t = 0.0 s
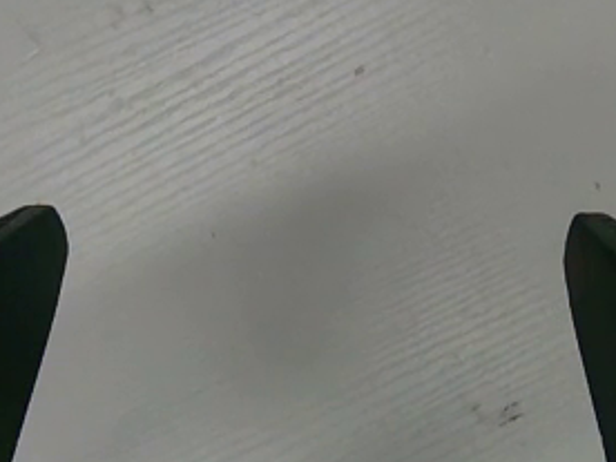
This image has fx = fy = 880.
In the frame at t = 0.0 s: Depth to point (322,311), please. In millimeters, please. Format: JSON {"result_mm": 305}
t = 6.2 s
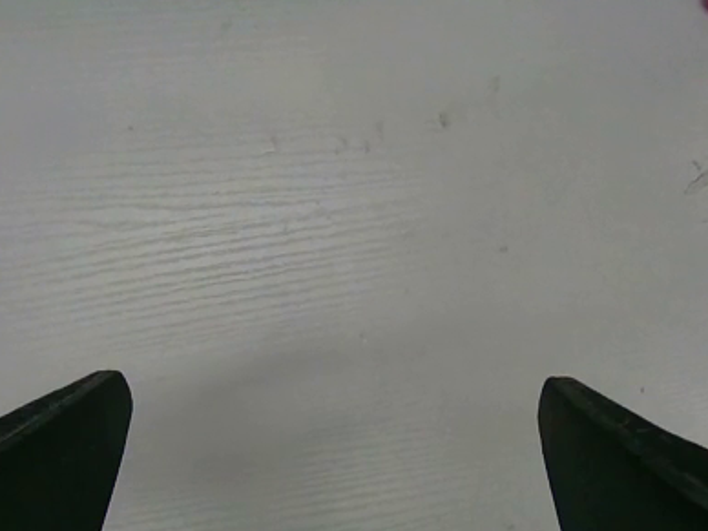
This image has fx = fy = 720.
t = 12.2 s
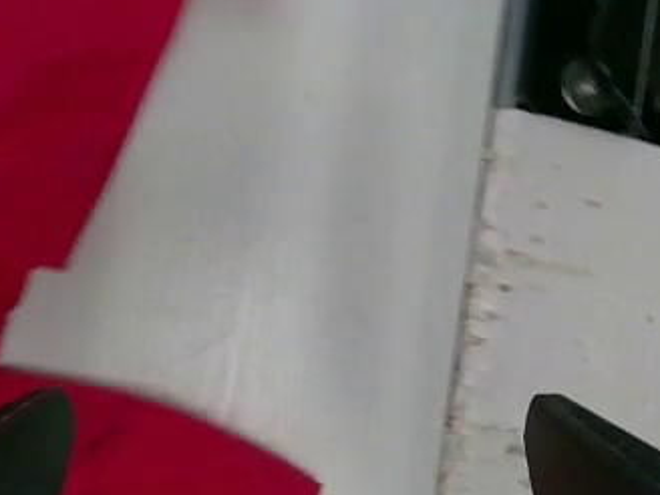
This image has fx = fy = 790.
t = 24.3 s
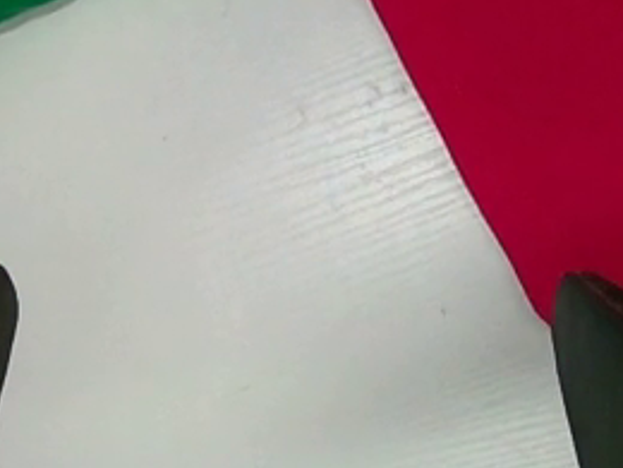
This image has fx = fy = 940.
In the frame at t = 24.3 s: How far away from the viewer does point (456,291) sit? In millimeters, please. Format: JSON {"result_mm": 337}
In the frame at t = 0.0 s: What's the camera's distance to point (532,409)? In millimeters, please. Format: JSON {"result_mm": 309}
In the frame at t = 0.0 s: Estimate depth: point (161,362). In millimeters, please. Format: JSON {"result_mm": 307}
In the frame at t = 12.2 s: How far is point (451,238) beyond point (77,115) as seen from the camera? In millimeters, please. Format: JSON {"result_mm": 73}
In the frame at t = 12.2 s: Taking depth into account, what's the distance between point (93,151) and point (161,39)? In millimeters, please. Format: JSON {"result_mm": 55}
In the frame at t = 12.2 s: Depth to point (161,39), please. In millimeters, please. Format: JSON {"result_mm": 330}
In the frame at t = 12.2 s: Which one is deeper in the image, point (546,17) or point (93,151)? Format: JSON {"result": "point (546,17)"}
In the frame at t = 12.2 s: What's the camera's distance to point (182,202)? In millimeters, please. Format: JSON {"result_mm": 339}
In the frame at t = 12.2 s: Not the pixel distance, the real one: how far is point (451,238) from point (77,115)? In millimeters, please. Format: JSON {"result_mm": 181}
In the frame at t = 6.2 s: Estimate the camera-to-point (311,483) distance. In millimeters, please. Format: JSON {"result_mm": 296}
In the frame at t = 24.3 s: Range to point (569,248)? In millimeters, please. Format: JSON {"result_mm": 317}
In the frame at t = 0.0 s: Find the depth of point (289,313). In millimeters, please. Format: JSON {"result_mm": 305}
